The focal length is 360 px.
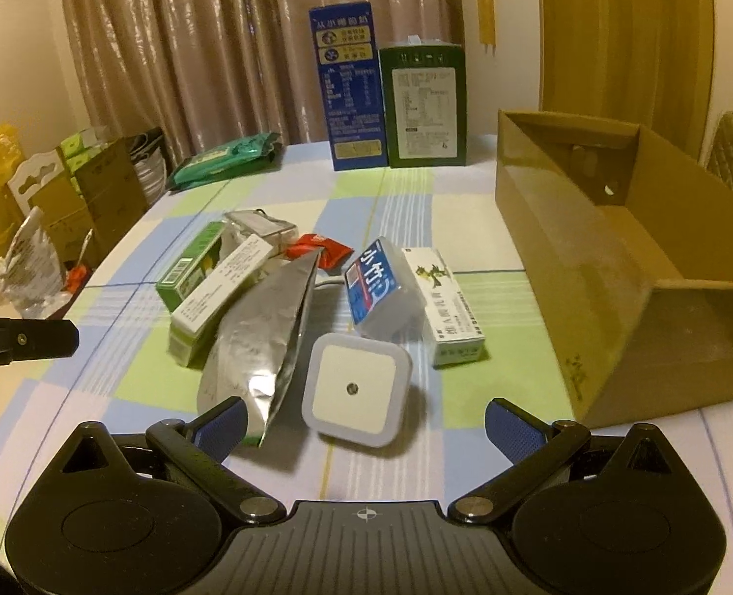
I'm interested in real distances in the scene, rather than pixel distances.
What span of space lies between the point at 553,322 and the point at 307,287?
7.96 inches

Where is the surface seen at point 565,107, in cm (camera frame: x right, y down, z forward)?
(41.8, -40.5, 61.9)

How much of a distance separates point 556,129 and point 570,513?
45.8 centimetres

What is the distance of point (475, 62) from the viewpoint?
107.0cm

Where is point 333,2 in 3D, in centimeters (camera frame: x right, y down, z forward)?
(-13.1, -118.8, 112.3)

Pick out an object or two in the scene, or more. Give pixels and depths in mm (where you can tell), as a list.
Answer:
- crinkled silver foil pouch (264, 341): 246 mm
- green cardboard carton (187, 264): 332 mm
- open brown cardboard box (612, 247): 168 mm
- blue-labelled clear plastic case (379, 287)
- little dot sensor (354, 388): 225 mm
- white-and-green medicine carton (219, 292): 285 mm

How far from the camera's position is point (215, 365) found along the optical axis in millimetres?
244

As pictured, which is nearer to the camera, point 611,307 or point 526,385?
point 611,307

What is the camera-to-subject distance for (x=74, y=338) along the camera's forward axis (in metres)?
0.148

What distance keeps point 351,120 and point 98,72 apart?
1731 mm

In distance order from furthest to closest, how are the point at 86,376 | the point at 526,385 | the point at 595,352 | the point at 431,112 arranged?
the point at 431,112 → the point at 86,376 → the point at 526,385 → the point at 595,352

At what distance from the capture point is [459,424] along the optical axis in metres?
0.238

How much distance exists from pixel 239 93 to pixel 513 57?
1137 millimetres

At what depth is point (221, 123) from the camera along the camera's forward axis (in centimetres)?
145.8

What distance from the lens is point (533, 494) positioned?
0.197 feet

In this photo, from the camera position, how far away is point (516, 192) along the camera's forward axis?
13.90 inches

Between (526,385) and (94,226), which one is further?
(94,226)

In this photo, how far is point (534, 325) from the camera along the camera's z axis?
0.298m
